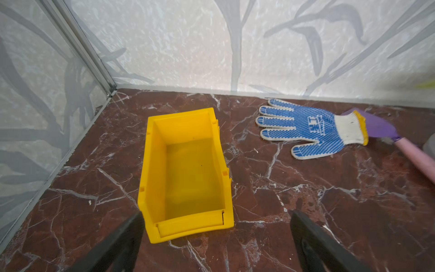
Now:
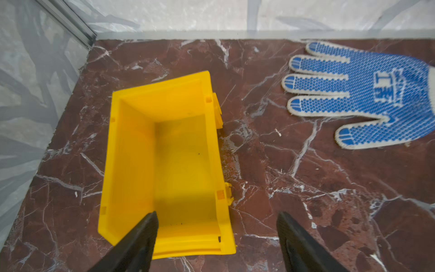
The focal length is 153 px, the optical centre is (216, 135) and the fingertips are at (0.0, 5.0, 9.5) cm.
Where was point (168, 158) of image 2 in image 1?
[176, 169]
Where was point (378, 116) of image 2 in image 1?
[313, 140]
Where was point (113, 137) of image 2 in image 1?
[149, 145]
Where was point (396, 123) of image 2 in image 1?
[323, 144]
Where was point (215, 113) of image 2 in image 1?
[218, 131]
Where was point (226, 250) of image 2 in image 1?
[228, 224]
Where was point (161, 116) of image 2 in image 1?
[173, 139]
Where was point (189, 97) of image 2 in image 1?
[198, 124]
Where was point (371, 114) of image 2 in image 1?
[309, 139]
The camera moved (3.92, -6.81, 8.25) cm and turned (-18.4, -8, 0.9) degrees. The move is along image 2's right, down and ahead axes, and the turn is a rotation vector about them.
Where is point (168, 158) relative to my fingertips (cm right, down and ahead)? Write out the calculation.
Match in image 1: (176, 169)
Lens distortion: small
Corrected for the turn = (176, 169) rotated by (18.4, 8, -0.9) degrees = (199, 119)
Parallax in y = 119 − 158 = -39 px
Pixels from centre = 119 − 135 = -16 px
Depth = (focal length × move down − pixels from centre × move ahead) ÷ parallax = (153 × (-6.81) − (-16) × 8.25) ÷ (-39) = (-1041.93 − (-132)) ÷ (-39) = -909.93 ÷ (-39) = 23.3 cm
Right of the camera = (x − centre x) × depth ÷ focal length = (168 − 216) × 23.3 ÷ 153 = -7.3 cm
Down from the camera = (y − centre y) × depth ÷ focal length = (158 − 135) × 23.3 ÷ 153 = 3.5 cm
Offset = (right, down, depth) − fingertips = (-7.3, 3.5, 23.3) − (0.0, 5.0, 9.5) = (-7.3, -1.5, 13.8) cm
Between the fingers? no
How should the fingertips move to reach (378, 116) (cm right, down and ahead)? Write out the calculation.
Match in image 1: (313, 140)
Lens distortion: small
Corrected for the turn = (313, 140) rotated by (18.4, 8, -0.9) degrees = (352, 85)
Parallax in y = 85 − 116 = -31 px
Pixels from centre = 85 − 135 = -50 px
Depth = (focal length × move down − pixels from centre × move ahead) ÷ parallax = (153 × (-6.81) − (-50) × 8.25) ÷ (-31) = (-1041.93 − (-412.5)) ÷ (-31) = -629.43 ÷ (-31) = 20.3 cm
Right of the camera ≈ 21.6 cm
Down from the camera ≈ -2.3 cm
Offset = (right, down, depth) − fingertips = (21.6, -2.3, 20.3) − (0.0, 5.0, 9.5) = (21.6, -7.3, 10.8) cm
Between the fingers? no
